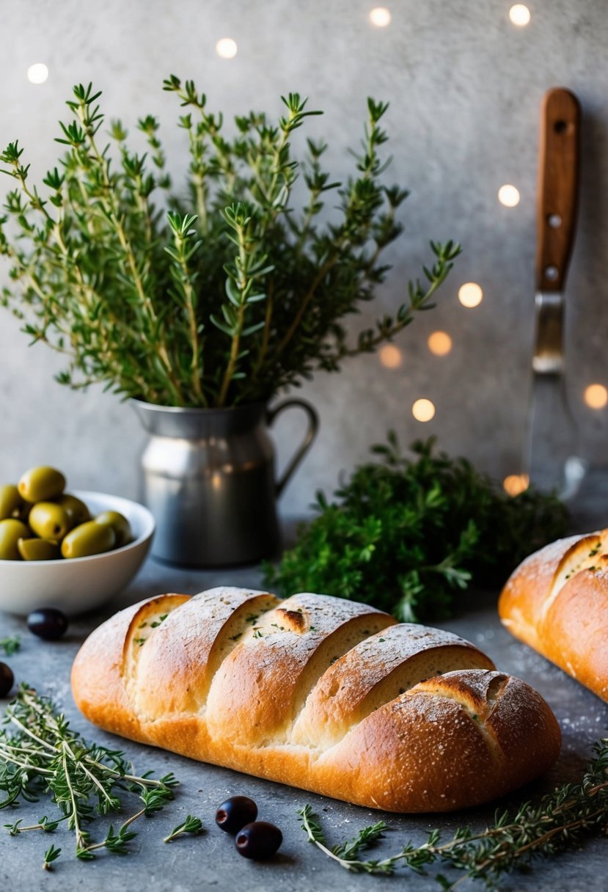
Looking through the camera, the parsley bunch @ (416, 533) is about 0.93 metres away.
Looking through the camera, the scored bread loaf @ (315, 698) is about 0.76 metres away.
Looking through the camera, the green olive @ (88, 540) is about 0.92 metres away.
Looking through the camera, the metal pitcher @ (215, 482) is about 0.97 metres away.
